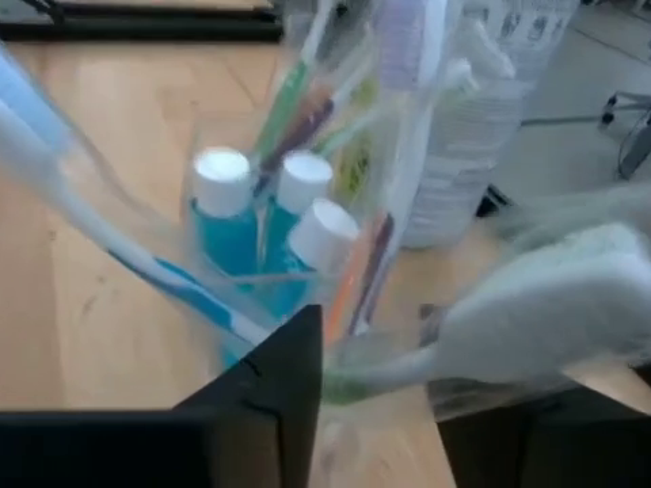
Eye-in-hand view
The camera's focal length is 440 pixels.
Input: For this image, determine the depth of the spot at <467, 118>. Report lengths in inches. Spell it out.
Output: ten inches
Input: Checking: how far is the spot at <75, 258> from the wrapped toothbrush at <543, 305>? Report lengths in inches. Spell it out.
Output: ten inches
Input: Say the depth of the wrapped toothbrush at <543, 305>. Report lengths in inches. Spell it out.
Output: two inches
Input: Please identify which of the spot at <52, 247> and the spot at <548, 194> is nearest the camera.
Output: the spot at <52, 247>
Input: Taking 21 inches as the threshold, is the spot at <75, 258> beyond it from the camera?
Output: no
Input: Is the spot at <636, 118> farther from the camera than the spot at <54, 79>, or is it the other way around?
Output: the spot at <636, 118>
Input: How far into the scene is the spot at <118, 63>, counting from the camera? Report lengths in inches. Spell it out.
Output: eighteen inches
